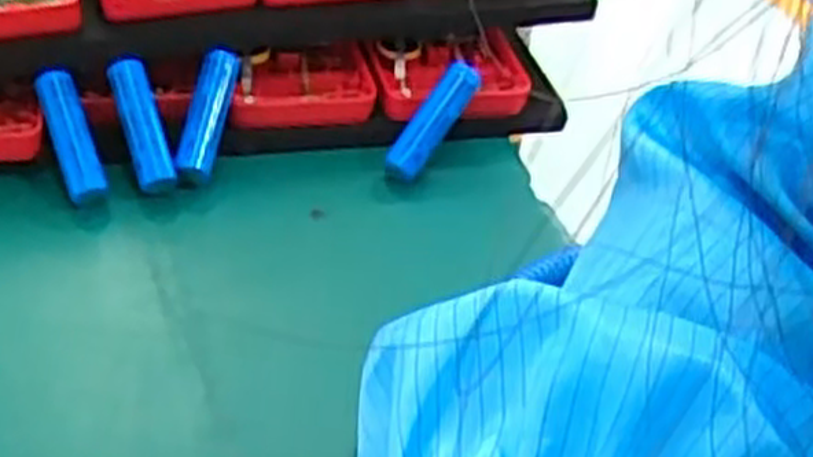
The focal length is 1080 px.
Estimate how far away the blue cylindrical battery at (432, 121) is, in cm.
42.9
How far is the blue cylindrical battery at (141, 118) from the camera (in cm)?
40.6
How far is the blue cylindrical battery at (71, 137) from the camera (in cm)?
40.1
